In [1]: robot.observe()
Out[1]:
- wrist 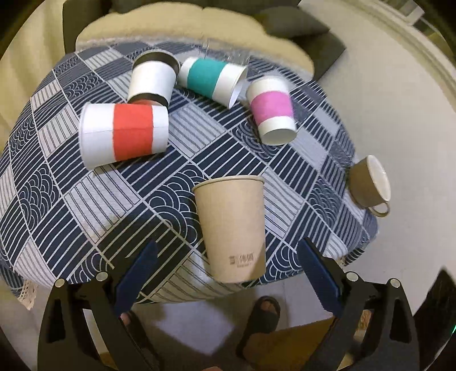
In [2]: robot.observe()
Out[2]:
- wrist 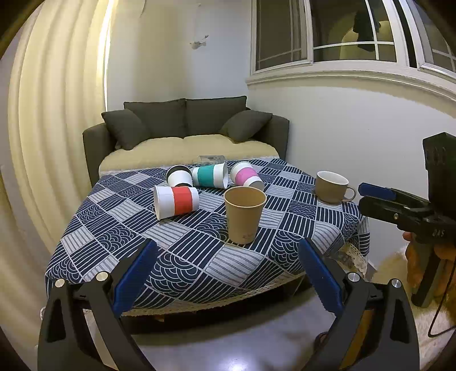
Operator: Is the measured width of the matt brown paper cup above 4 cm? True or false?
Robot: True
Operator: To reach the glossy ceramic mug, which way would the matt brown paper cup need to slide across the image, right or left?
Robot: right
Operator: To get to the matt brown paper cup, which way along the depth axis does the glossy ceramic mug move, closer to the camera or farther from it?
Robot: closer
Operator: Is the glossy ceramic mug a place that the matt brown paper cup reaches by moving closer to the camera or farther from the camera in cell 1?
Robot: farther
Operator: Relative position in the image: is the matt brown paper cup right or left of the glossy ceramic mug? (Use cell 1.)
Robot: left
